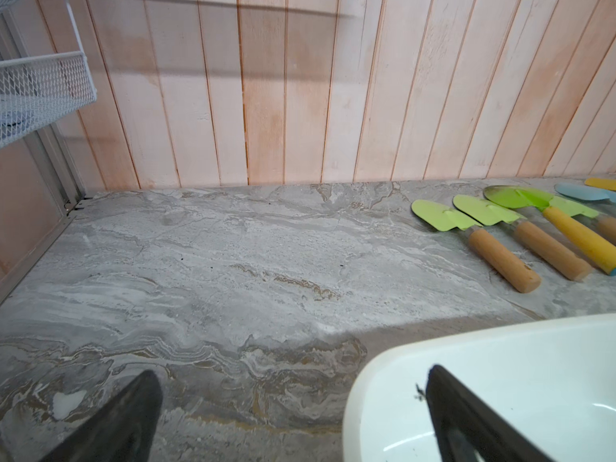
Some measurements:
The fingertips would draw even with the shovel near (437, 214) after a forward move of 27.2 centimeters.
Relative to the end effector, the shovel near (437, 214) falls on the right.
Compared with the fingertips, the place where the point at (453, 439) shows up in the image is lower.
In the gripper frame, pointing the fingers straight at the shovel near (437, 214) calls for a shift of 19.7 centimeters right and 6.3 centimeters down.
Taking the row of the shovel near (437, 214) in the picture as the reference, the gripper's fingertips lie below it.
